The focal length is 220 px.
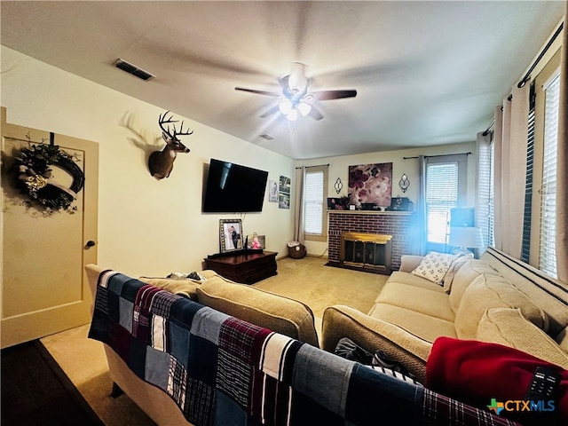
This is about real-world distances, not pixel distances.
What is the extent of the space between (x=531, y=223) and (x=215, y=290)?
2.62 meters

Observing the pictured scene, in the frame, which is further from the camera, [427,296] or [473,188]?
[473,188]

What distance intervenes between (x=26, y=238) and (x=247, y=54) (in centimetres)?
263

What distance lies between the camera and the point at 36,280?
6.96 ft

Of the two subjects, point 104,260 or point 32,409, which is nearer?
point 32,409

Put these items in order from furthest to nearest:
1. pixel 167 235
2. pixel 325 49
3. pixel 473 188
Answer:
pixel 473 188 → pixel 167 235 → pixel 325 49

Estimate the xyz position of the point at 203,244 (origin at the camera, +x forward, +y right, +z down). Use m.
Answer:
(3.73, -1.35, 0.53)

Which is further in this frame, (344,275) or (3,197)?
(344,275)

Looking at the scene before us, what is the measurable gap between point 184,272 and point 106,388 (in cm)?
190

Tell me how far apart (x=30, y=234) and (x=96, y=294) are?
4.77 feet

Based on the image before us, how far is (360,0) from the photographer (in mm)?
1407

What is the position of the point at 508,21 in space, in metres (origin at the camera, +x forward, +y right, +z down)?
(1.54, 1.56, -1.33)

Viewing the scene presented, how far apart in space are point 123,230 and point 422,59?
143 inches

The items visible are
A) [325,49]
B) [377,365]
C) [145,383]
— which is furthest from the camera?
[325,49]

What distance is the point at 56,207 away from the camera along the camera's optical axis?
2207 mm

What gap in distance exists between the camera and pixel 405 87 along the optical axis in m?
2.39

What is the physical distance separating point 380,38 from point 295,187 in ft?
14.3

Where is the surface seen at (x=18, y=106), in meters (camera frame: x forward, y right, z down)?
(2.00, -2.39, -0.95)

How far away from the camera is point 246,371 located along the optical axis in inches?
28.3

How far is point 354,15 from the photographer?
1522 mm

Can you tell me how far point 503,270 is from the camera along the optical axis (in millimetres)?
1983

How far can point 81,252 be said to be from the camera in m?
2.38

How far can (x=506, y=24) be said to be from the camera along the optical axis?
1.57 metres
